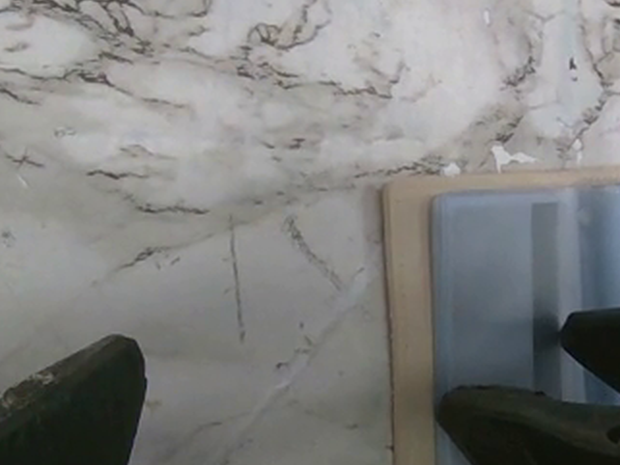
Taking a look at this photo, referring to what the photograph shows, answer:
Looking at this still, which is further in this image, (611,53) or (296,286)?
(611,53)

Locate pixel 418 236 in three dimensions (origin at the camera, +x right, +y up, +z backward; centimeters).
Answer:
(3.2, -0.1, -24.4)

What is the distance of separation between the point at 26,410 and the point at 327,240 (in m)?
0.128

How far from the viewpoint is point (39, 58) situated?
197 millimetres

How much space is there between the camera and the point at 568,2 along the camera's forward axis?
0.903ft

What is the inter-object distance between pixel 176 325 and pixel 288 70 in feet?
0.238

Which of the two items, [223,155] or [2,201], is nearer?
[2,201]

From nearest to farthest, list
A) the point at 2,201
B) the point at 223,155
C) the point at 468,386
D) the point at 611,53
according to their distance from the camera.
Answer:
the point at 2,201, the point at 223,155, the point at 468,386, the point at 611,53

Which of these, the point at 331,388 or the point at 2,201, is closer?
the point at 2,201

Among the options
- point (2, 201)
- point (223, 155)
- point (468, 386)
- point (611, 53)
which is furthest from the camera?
point (611, 53)

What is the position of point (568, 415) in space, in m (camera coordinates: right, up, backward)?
(0.062, -0.044, -0.193)

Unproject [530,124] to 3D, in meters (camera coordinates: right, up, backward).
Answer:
(0.072, 0.035, -0.266)

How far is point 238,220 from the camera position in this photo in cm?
21.8

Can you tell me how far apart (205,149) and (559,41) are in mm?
131

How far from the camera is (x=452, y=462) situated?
0.244 metres

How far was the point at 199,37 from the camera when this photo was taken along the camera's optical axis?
21.5cm

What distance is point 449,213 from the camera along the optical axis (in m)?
0.241

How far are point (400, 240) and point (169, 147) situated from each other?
0.233ft

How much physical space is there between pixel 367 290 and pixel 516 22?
0.102 meters

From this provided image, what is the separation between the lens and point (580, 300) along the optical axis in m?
0.263

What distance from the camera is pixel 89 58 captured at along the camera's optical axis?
20.2cm

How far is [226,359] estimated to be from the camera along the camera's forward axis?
0.216 meters
